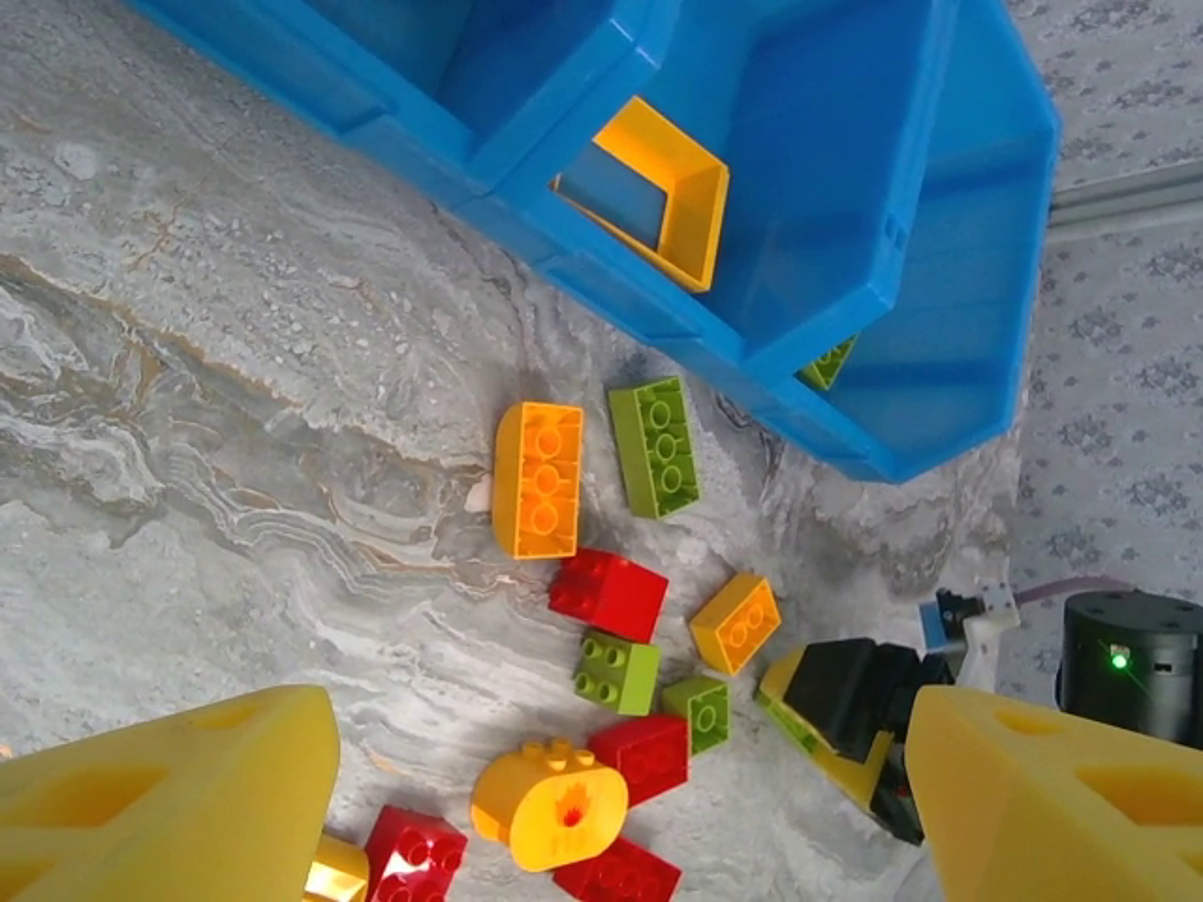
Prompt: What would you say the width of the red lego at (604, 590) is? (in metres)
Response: 0.031 m.

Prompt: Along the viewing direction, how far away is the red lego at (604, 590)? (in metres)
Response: 0.318 m.

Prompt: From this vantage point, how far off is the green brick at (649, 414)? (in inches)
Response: 13.6 in.

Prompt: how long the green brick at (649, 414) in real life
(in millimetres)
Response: 64 mm.

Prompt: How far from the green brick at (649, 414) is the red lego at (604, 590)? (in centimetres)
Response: 8.5 cm.

